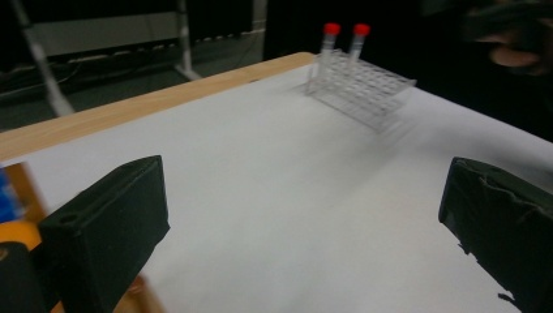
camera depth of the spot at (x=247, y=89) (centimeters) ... 52
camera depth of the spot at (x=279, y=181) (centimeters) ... 34
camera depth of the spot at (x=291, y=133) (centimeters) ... 42
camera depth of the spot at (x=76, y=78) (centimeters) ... 169
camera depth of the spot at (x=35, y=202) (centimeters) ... 19
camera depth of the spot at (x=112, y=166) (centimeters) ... 33
